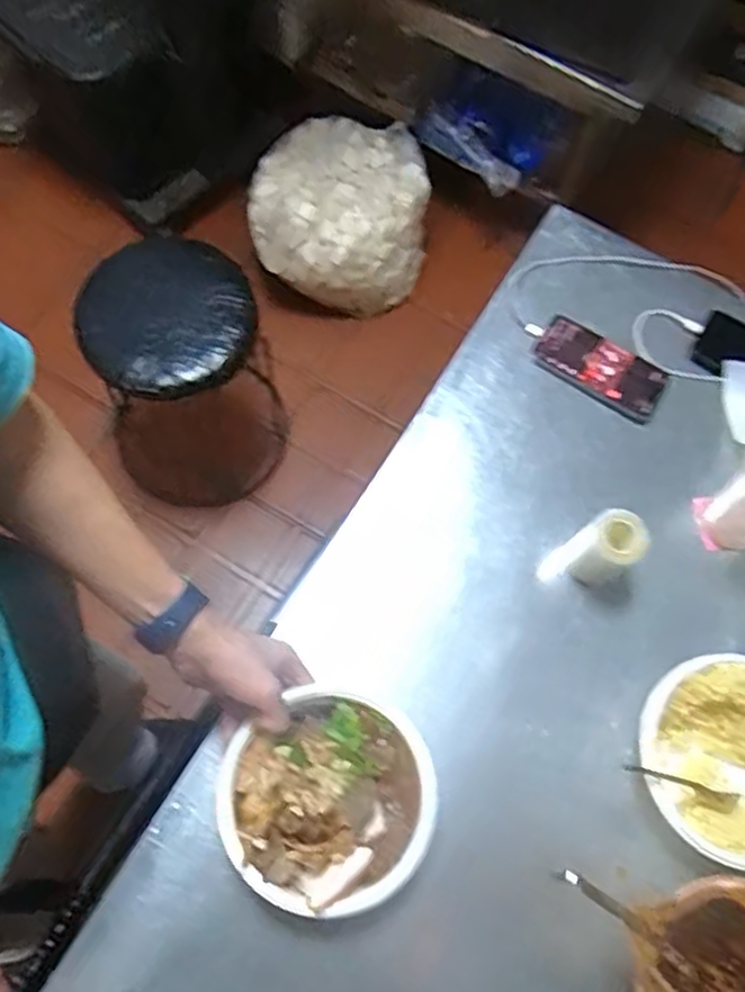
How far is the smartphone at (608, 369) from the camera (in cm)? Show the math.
Edges: (541, 333), (658, 403)
Physical size across the view ≈ 14.9 cm
Size in the image = √((658 − 541)² + (403 − 333)²) = 136 px
Focal length ≈ 770 px
Distance from the camera = focal length × physical size ÷ size in the image = 770 × 14.9 ÷ 136 = 84.4 cm
